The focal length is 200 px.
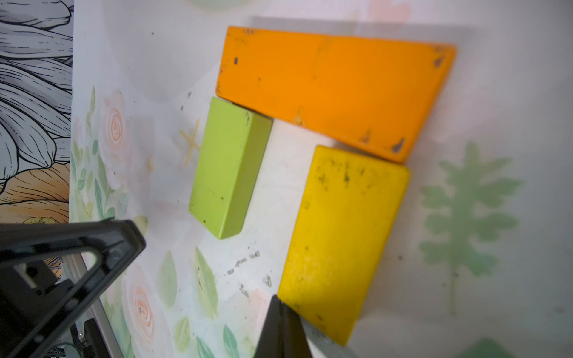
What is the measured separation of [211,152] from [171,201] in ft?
0.251

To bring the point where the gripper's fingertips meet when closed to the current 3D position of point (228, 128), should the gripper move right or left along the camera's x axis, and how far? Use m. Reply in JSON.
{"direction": "left", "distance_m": 0.025}

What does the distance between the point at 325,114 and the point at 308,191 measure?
0.025 meters

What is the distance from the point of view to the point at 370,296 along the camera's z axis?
0.250ft

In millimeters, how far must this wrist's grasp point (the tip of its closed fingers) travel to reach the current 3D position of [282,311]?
15

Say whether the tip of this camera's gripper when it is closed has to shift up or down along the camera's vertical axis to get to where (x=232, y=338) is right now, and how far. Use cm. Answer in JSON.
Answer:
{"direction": "down", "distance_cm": 3.7}

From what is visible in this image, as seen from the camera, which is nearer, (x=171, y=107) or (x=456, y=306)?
(x=456, y=306)

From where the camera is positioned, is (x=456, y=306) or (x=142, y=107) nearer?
(x=456, y=306)

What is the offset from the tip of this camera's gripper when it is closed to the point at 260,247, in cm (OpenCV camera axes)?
(-1.1, -2.1, 1.0)

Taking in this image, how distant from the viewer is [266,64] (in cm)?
7.8

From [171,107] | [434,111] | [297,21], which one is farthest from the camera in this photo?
[171,107]

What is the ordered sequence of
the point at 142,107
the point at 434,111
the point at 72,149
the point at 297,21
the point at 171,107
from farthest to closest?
the point at 72,149, the point at 142,107, the point at 171,107, the point at 297,21, the point at 434,111

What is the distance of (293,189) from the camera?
3.59 inches

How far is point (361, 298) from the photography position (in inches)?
2.53

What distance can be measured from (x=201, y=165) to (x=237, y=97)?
0.125 feet

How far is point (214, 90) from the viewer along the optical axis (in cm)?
11.6

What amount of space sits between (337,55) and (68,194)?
0.526 meters

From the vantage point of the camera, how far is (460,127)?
0.058 m

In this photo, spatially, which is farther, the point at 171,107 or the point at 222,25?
the point at 171,107

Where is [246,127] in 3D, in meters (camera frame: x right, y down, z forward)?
(-0.015, -0.023, 0.086)

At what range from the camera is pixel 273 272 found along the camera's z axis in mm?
101

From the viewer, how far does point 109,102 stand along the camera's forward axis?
0.683 ft

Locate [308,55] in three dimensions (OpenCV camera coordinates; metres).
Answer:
(0.009, -0.041, 0.068)

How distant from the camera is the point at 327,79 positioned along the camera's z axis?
0.214 ft

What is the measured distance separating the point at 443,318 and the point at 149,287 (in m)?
0.217

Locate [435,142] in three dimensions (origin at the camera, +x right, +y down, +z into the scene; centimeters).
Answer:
(4.8, -1.3, 6.2)

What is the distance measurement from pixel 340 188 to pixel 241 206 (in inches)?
2.16
